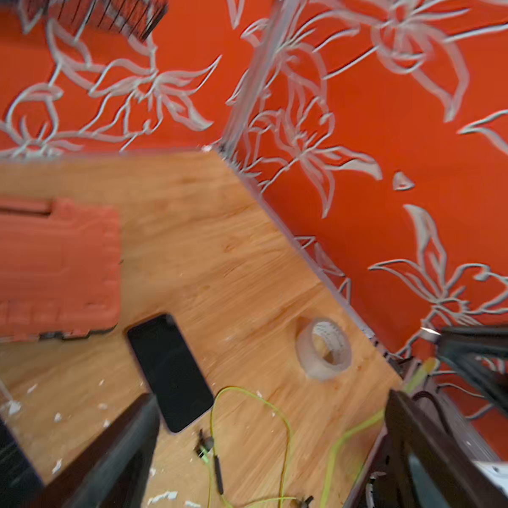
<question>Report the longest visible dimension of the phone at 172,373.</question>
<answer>Roughly 14.6 centimeters.</answer>
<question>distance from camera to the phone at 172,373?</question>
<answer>Roughly 39.7 centimeters.</answer>
